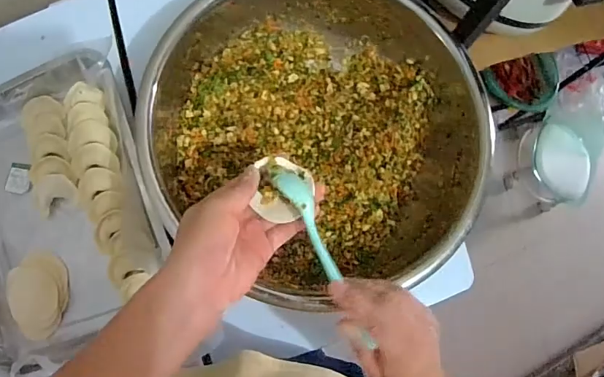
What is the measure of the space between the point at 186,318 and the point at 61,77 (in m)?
0.356

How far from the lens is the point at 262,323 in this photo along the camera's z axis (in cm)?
48.1

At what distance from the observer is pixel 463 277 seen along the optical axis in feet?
1.713

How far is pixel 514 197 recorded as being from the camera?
1466 millimetres

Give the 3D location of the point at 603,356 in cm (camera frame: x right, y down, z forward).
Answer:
(102.9, 56.2, 117.7)

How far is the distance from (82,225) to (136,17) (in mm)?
280

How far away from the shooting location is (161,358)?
299 millimetres

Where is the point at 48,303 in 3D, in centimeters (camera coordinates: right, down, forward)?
(-28.6, 13.6, 44.5)

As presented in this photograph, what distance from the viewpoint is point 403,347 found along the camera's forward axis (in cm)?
30.3

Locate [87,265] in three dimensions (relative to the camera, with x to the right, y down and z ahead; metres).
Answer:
(-0.242, 0.091, 0.467)

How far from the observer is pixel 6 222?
0.468 metres

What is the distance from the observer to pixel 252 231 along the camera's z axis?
1.188ft

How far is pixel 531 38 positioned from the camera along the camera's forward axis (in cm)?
60.9

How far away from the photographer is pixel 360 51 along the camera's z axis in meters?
0.528
